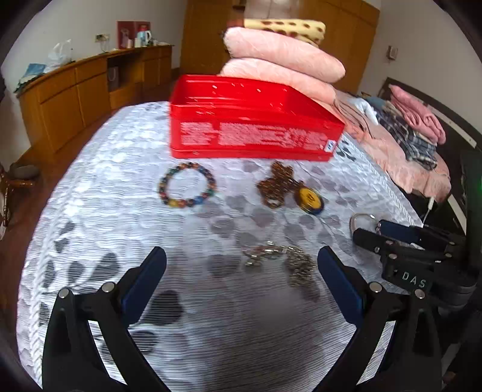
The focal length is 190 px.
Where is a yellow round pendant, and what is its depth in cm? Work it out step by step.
Pixel: (310, 202)
Endpoints: (297, 189), (321, 211)
Size in the image = √((321 - 297)² + (211 - 189)²) = 33 px
True size ≈ 3.6 cm
Depth = focal length × true size / size in the image = 190 × 3.6 / 33 = 20.7 cm
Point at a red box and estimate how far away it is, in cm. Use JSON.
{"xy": [220, 116], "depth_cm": 18.9}
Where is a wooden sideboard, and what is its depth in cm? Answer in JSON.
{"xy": [141, 67], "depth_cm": 151.3}
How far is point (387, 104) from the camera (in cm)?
89.4
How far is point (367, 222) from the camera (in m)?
0.194
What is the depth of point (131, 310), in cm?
5.8
